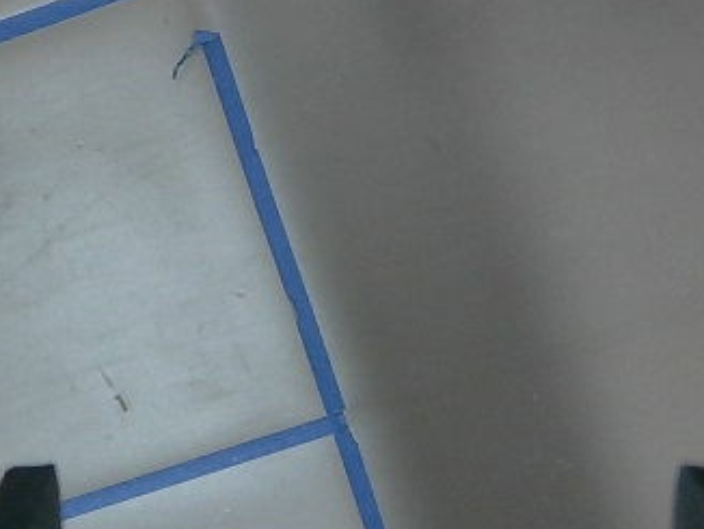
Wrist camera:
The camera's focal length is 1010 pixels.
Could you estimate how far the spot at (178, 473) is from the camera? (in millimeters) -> about 522 mm
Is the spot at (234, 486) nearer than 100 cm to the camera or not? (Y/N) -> Y
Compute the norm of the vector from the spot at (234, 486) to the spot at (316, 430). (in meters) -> about 0.052 m
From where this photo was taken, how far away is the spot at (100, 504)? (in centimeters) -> about 52.3 cm
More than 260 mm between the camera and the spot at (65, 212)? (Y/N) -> Y
